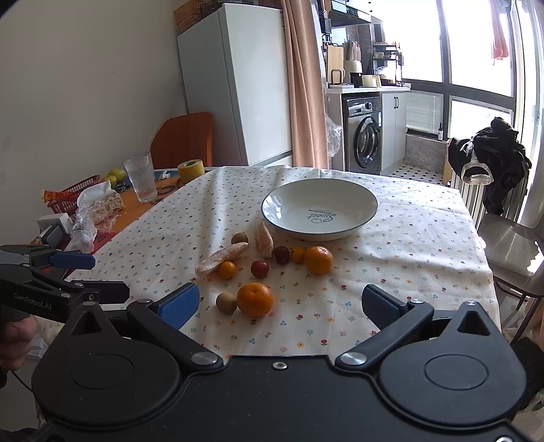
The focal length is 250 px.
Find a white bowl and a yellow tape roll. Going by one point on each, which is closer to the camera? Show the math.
White bowl: pixel (320, 209), depth ≈ 48.4 cm
Yellow tape roll: pixel (191, 171), depth ≈ 71.3 cm
Depths: 48.4 < 71.3
Answer: white bowl
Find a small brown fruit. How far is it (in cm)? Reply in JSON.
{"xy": [226, 303], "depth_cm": 29.5}
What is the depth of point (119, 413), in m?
0.03
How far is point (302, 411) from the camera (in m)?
0.04
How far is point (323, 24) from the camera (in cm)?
136.2
